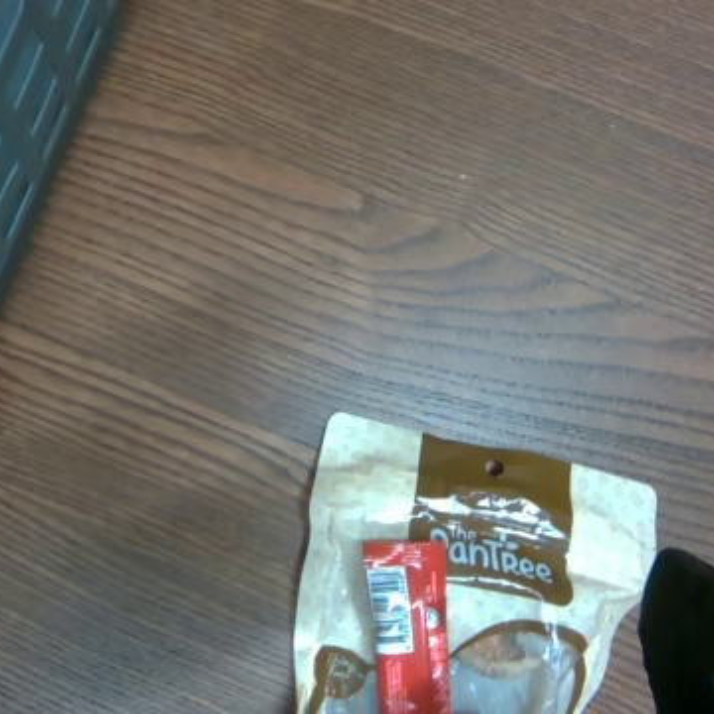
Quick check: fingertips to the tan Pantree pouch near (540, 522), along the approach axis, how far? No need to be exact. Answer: 16 cm.
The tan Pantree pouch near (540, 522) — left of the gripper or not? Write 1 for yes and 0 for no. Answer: 0
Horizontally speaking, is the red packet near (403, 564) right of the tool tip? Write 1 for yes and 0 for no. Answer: 1
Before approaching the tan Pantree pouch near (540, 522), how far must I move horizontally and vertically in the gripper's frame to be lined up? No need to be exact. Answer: Right: 11 cm / down: 12 cm.
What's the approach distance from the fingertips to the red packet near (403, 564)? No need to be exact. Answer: Roughly 13 cm.
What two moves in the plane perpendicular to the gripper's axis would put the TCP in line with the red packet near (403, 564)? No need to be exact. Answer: Right: 5 cm / down: 12 cm.
